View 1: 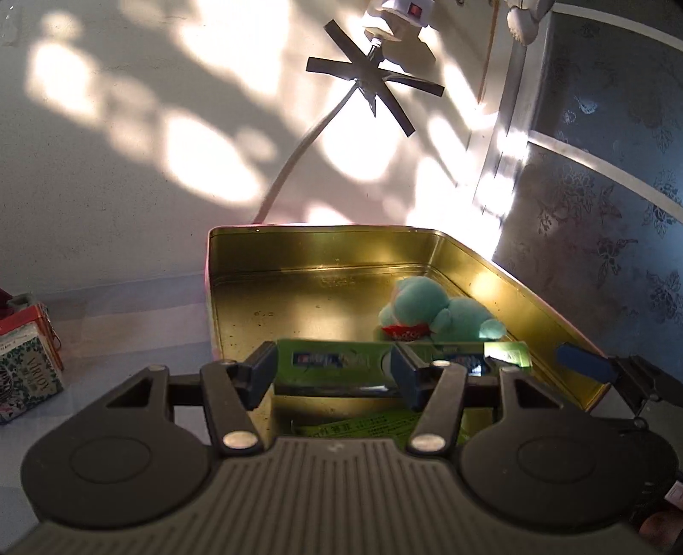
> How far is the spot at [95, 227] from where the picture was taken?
10.6 inches
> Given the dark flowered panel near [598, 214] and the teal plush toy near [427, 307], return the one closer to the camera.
The teal plush toy
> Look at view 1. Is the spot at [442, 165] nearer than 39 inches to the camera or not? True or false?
True
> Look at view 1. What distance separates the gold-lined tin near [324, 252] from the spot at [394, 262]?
4.2 inches
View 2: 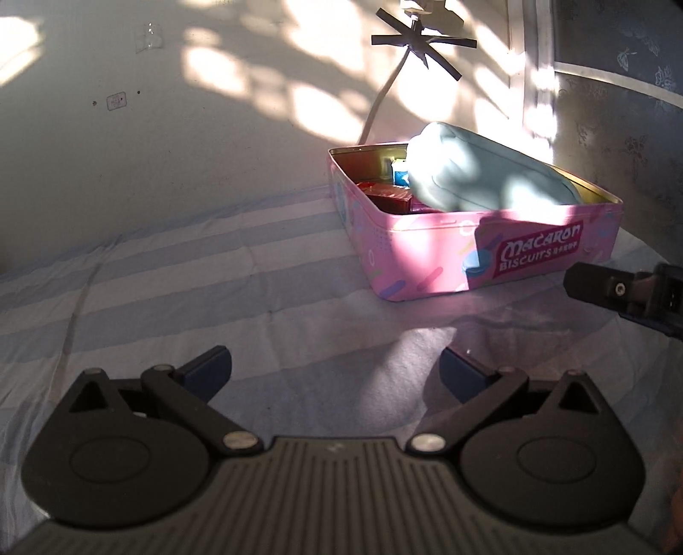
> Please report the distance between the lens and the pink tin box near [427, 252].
8.8 inches
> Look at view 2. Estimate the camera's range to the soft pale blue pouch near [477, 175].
10.9 inches
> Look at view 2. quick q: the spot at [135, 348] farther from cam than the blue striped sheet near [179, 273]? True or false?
False
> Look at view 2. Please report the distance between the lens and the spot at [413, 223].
8.3 inches
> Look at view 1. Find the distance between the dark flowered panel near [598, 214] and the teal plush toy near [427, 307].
15.4 inches
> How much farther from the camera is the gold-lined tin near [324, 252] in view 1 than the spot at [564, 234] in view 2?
5.7 inches
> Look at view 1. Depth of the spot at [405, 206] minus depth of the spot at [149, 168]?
9.2 inches
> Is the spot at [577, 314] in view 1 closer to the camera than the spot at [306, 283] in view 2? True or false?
False
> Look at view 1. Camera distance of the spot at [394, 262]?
16.9 inches
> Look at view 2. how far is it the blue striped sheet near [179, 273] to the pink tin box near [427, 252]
9.8 inches
